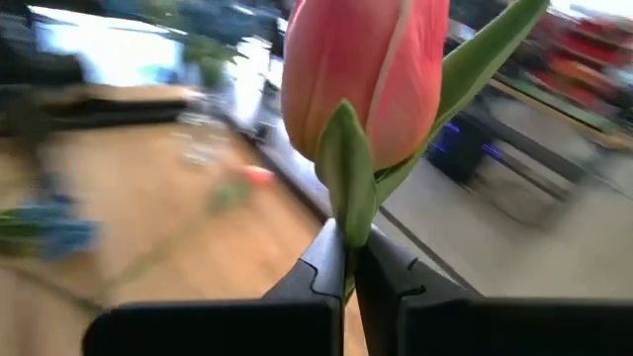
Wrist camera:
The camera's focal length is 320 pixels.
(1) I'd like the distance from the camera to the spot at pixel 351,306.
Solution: 46.5 cm.
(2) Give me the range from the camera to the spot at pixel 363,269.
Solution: 8.3 cm.
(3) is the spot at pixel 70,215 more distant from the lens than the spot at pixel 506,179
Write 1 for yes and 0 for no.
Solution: 0
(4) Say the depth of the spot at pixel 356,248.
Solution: 8.7 cm.
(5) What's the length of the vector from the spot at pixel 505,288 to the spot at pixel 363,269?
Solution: 235.6 cm.
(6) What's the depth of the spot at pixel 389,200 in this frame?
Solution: 244.6 cm.
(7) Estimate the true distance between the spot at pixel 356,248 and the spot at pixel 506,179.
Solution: 336.9 cm.
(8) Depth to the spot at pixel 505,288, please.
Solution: 202.7 cm.
